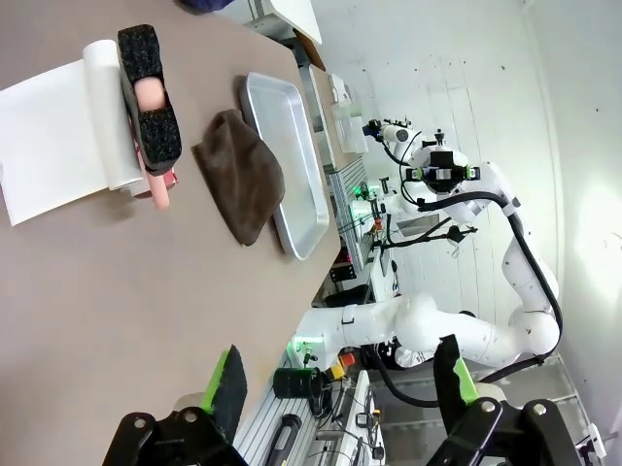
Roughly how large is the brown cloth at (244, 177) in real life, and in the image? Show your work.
True size ≈ 17.5 cm
Opposite edges: (215, 118), (266, 222)
Apparent size = √((266 - 215)² + (222 - 118)²) = 116 px
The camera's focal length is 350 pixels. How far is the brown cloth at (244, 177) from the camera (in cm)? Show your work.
Distance = focal length · true size / apparent size = 350 · 17.5 / 116 = 52.8 cm
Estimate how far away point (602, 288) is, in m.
2.25
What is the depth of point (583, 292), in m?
2.62
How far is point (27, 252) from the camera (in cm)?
20.3
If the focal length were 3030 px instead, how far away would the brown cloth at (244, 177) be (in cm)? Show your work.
Distance = focal length · true size / apparent size = 3030 · 17.5 / 116 = 457.1 cm
